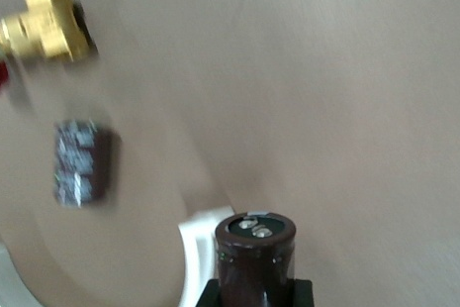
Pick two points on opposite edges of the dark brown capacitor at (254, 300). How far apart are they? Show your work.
Real span: about 2.6 cm
Edge pixels: (222, 300), (292, 300)
Apparent span = 292 - 222 = 70 px
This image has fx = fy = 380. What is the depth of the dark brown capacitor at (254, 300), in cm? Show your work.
Distance = focal length * real span / apparent span = 380 * 2.6 / 70 = 14.1 cm
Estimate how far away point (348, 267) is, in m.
0.235
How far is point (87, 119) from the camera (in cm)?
24.4
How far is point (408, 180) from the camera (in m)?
0.218
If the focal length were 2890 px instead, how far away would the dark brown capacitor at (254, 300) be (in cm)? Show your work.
Distance = focal length * real span / apparent span = 2890 * 2.6 / 70 = 107.3 cm
